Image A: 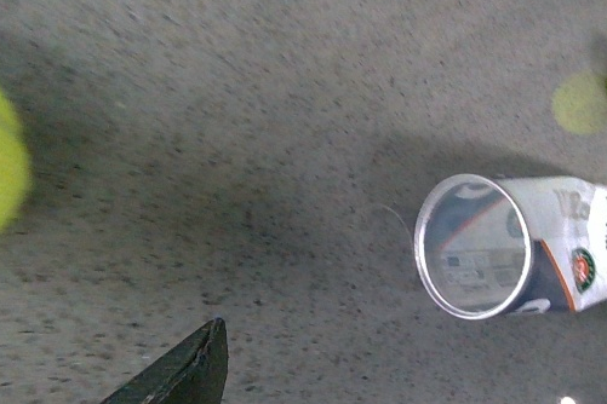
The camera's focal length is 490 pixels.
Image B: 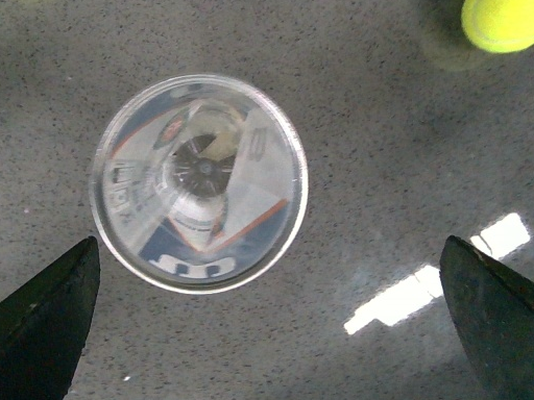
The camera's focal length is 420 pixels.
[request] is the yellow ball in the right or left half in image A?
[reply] left
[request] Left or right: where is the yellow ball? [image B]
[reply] right
